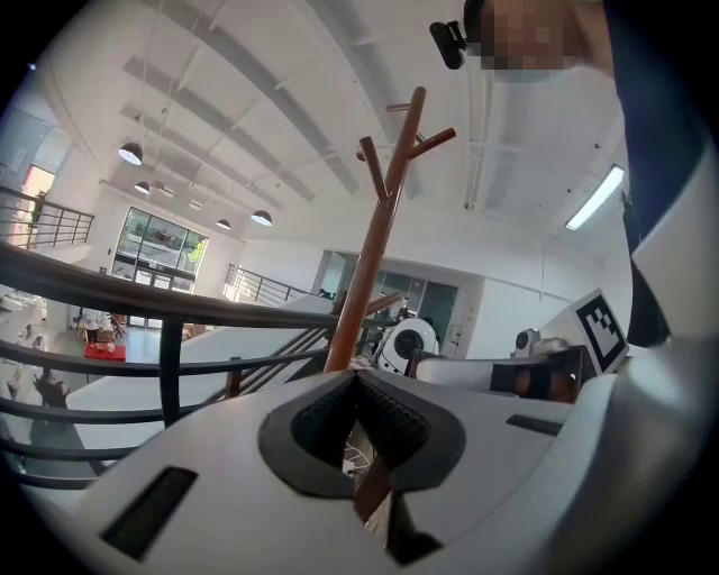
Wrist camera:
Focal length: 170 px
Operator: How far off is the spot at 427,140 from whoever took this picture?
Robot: About 22 centimetres from the camera.
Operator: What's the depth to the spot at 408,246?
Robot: Roughly 307 centimetres.
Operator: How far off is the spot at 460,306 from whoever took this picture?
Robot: 404 centimetres, roughly.
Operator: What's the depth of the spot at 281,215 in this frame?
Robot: Roughly 483 centimetres.
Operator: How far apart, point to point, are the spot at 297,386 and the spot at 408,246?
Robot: 326 centimetres
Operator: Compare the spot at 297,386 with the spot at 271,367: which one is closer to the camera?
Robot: the spot at 297,386
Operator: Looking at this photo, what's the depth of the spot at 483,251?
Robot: 250 centimetres or so.
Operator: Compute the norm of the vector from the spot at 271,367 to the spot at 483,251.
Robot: Just about 417 centimetres.
